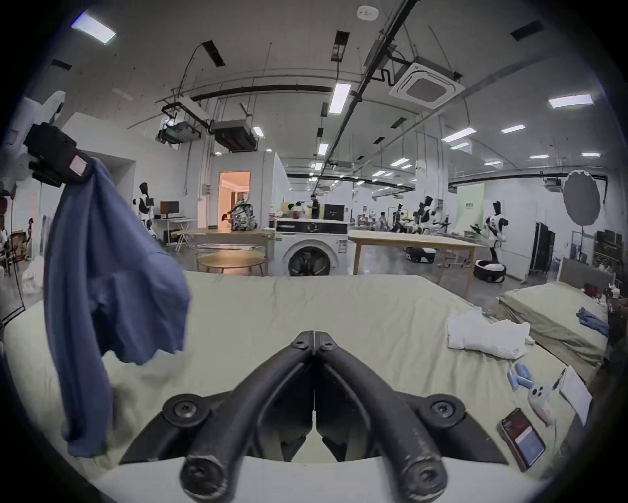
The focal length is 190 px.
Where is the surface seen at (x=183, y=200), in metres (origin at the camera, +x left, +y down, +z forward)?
(4.289, -1.666, 5.024)

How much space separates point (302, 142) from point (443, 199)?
625.7 centimetres

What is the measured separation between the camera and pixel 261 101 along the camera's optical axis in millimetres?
5037

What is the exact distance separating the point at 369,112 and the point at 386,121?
102.9cm

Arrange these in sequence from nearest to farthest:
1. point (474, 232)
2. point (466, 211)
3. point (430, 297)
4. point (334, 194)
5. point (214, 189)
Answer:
1. point (430, 297)
2. point (474, 232)
3. point (466, 211)
4. point (214, 189)
5. point (334, 194)

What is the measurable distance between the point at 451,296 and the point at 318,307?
2.128 feet

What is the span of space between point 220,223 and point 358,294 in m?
6.726

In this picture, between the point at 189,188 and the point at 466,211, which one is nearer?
the point at 466,211

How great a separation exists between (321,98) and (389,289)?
695.3 cm

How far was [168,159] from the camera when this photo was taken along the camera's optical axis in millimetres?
4177

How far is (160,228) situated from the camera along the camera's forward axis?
4230 millimetres

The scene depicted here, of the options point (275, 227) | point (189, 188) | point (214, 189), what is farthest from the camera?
point (214, 189)

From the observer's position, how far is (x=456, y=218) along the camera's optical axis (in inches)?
164.44

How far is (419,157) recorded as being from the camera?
571.0 centimetres

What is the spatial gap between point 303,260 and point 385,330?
3.693 feet

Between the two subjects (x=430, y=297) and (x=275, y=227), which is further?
(x=275, y=227)

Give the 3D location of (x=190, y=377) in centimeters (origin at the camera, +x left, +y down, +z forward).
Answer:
(26.3, 26.7, 27.9)

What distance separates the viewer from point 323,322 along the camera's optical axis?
0.553 metres

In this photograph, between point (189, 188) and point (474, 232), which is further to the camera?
point (189, 188)

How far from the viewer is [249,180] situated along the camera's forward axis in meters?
5.915

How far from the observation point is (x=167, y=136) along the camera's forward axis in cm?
377.6

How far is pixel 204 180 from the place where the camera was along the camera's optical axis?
17.501 feet

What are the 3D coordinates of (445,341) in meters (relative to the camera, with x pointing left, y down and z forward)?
(-0.390, 0.264, 0.417)
